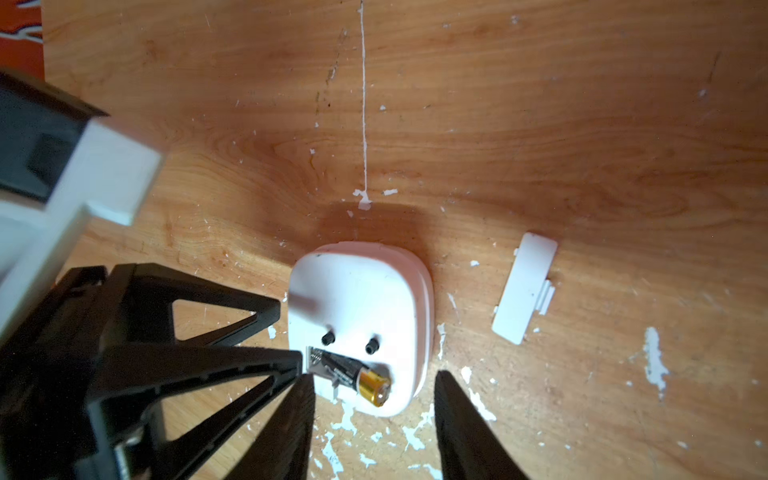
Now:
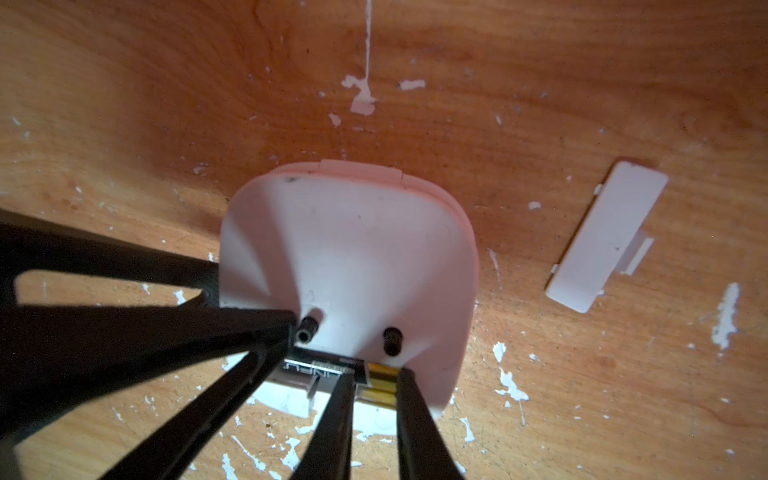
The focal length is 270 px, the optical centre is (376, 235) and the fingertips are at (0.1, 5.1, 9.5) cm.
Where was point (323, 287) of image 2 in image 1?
[337, 314]
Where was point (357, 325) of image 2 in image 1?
[355, 337]
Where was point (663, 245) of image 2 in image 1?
[577, 293]
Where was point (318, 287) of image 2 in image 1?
[334, 314]
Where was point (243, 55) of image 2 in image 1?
[305, 183]
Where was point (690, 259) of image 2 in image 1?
[604, 305]
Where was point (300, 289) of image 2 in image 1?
[324, 315]
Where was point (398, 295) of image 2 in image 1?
[375, 321]
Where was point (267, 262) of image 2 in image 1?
[308, 300]
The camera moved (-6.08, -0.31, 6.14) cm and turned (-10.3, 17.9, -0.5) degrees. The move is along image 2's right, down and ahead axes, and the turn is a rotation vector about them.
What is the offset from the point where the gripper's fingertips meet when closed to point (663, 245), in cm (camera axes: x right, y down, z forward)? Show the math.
In image 1: (577, 293)
Lens distortion: small
Corrected for the turn = (577, 293) rotated by (10.3, -17.9, 0.5) degrees = (465, 239)
Shift in x = 465 − 663 = -198 px
Pixels from centre = 465 − 376 = 89 px
Depth = (focal length × move right − pixels from centre × move ahead) ÷ shift = (270 × (-6.08) − 89 × 6.14) ÷ (-198) = (-1641.6 − 546.46) ÷ (-198) = -2188.06 ÷ (-198) = 11.1 cm
Right of the camera = (x − centre x) × depth ÷ focal length = (663 − 376) × 11.1 ÷ 270 = 11.8 cm
Down from the camera = (y − centre y) × depth ÷ focal length = (245 − 235) × 11.1 ÷ 270 = 0.4 cm
Offset = (right, down, depth) − fingertips = (11.8, 0.4, 11.1) − (0.1, 5.1, 9.5) = (11.7, -4.7, 1.6) cm
Would the fingertips close on that exact spot? no
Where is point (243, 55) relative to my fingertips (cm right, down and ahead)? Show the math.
In image 1: (305, 183)
Lens distortion: small, but non-square pixels can throw off triangulation
Depth ≈ 11.6 cm
Right of the camera ≈ -5.7 cm
Down from the camera ≈ -7.2 cm
Offset = (right, down, depth) − fingertips = (-5.7, -7.2, 11.6) − (0.1, 5.1, 9.5) = (-5.8, -12.3, 2.1) cm
Would the fingertips close on that exact spot? no
